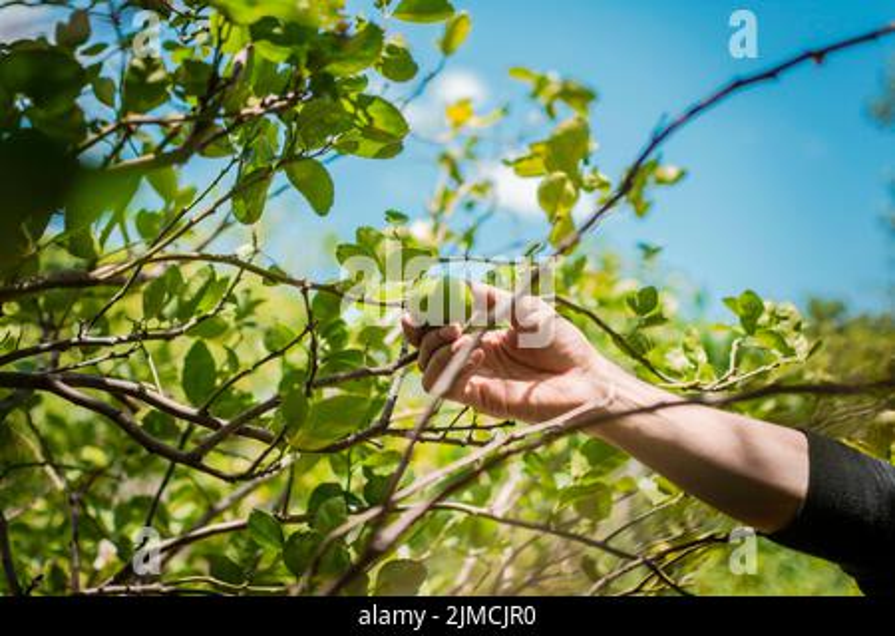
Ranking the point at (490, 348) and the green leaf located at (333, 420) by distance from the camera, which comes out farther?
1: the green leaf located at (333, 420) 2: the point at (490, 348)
2
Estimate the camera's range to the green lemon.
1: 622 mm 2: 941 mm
2
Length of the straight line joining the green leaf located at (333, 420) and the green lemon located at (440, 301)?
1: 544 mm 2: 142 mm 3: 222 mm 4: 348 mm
2
